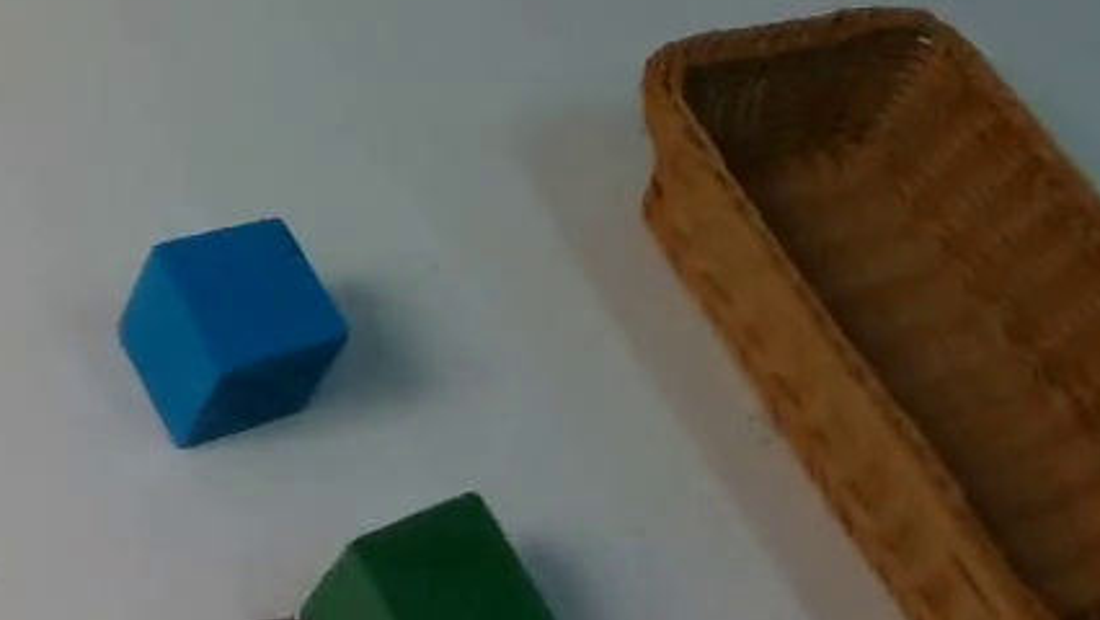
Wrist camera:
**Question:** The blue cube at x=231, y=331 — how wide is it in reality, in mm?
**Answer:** Roughly 69 millimetres.

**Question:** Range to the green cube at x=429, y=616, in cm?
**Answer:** It's about 46.0 centimetres away.

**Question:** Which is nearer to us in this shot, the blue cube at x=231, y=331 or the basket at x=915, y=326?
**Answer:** Pretty sure it's the blue cube.

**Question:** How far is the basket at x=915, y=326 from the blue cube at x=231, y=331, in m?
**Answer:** About 0.333 metres apart.

